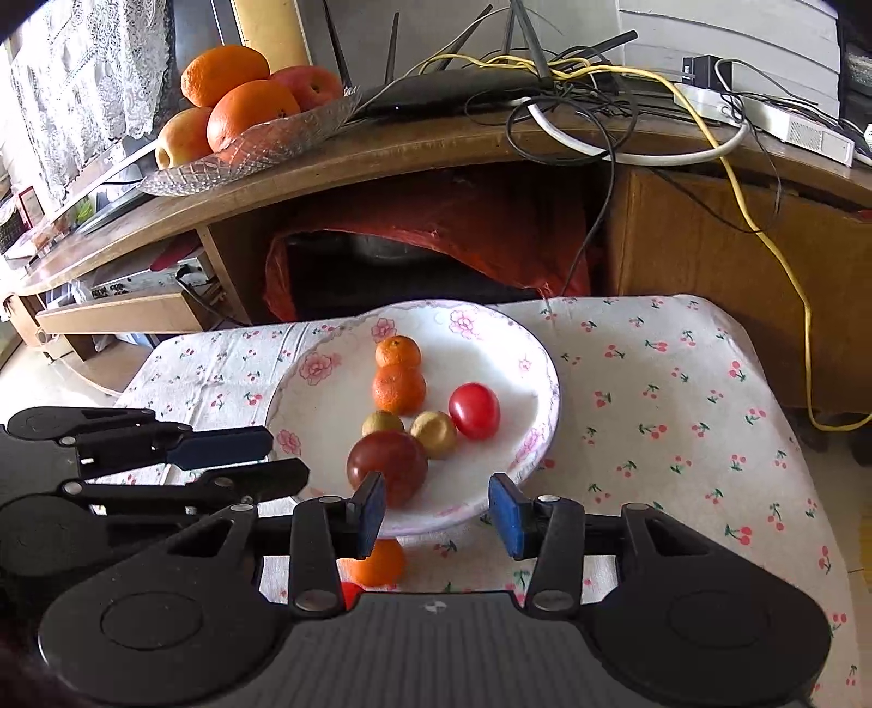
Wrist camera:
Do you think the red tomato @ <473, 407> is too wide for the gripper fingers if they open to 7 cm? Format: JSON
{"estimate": false}
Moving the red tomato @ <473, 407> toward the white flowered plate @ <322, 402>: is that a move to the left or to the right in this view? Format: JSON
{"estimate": "left"}
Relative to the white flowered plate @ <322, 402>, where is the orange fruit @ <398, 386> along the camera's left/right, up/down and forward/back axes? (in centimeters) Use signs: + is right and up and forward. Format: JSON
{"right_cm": 5.5, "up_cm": 1.1, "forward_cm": -2.6}
